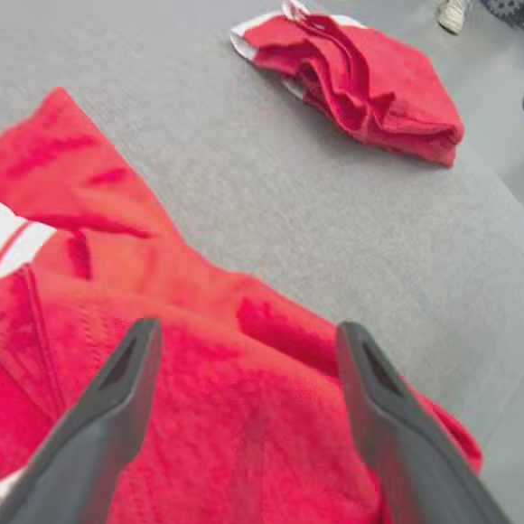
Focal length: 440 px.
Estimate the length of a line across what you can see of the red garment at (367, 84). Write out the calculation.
Actual size ≈ 18.1 cm
Opposite edges: (252, 27), (464, 133)
Size in the image = √((464 − 252)² + (133 − 27)²) = 237 px
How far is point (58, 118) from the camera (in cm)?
18.6
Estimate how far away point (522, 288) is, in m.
0.375
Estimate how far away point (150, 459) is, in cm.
14.7
